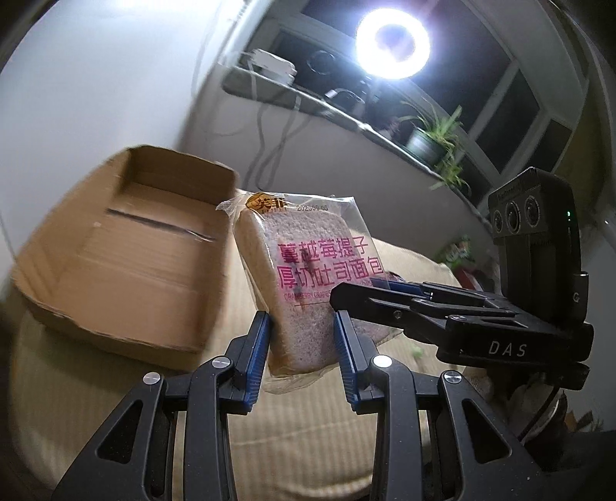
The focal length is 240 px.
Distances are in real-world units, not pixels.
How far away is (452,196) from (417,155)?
0.245 m

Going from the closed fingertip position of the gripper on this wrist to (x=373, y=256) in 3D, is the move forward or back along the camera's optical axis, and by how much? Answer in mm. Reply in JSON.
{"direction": "forward", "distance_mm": 29}

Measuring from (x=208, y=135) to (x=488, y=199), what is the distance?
26.58 inches

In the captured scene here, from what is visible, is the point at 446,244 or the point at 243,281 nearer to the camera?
the point at 243,281

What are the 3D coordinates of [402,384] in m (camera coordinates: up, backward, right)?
(-0.042, -0.063, 0.032)

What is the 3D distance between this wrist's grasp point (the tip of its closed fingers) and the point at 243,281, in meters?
0.140

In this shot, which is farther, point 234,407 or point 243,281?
point 243,281

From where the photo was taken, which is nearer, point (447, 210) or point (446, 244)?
point (447, 210)

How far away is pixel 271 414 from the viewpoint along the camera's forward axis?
0.160 m

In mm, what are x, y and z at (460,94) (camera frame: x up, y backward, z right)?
(1187, -1159, 1162)

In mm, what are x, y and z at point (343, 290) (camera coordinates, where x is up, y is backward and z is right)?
(-20, -128, 22)

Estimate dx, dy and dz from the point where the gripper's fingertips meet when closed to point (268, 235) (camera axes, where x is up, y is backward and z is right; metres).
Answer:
(0.046, -0.004, -0.020)

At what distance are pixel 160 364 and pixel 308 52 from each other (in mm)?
2062

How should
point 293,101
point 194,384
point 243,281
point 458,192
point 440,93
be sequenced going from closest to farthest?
point 194,384, point 243,281, point 293,101, point 458,192, point 440,93

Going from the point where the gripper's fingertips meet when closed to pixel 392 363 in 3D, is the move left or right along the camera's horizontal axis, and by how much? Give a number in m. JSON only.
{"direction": "right", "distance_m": 0.032}

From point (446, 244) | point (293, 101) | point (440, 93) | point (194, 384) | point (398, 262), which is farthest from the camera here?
point (440, 93)

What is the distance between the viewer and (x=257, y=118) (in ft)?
1.876

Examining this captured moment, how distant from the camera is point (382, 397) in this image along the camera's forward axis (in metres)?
0.064

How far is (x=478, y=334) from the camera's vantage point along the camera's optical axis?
0.072 m

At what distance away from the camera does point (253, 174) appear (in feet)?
2.250

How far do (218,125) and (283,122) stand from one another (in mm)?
186

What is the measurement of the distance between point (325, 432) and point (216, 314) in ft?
0.474

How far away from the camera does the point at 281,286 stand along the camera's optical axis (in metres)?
0.123

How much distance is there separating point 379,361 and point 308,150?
0.674 metres

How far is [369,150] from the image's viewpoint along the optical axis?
0.676 metres

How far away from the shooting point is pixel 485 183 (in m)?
1.671

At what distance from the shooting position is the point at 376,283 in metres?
0.149
